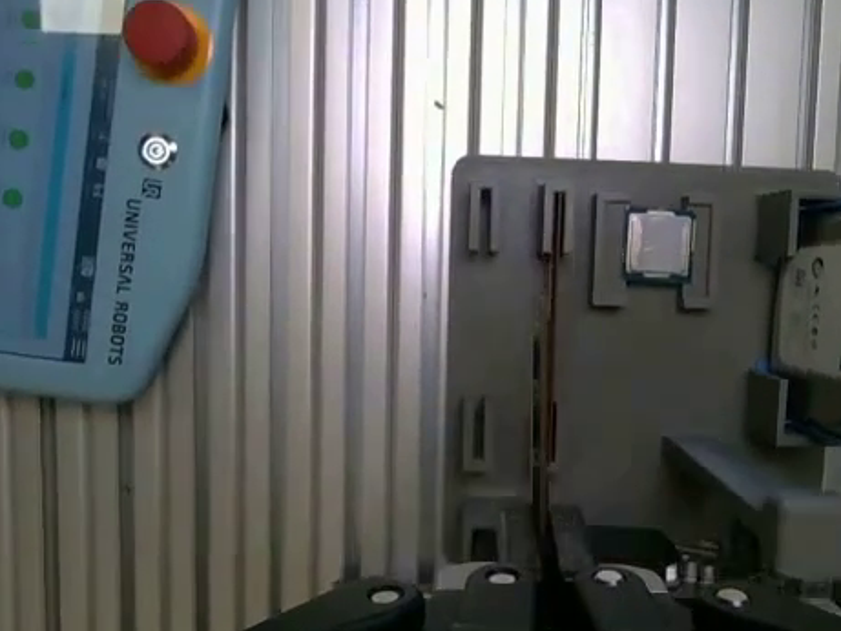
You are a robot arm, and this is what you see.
If you measured from the camera, would the gray holder plate or the red button be closer?

the red button

Looking at this photo, what's the depth of the ram (metres)?

0.376 m

How much distance lies between the gray holder plate near x=705, y=396 and the red button near x=163, y=37, point to point (metres)?

0.314 m

the depth at the light blue teach pendant (metres)?

0.336 m

how far away is the ram near x=544, y=358 from the CPU chip near x=659, y=245
Use metres.

0.082 m

How far from the camera would you say the CPU chip is (metres)?

0.365 m

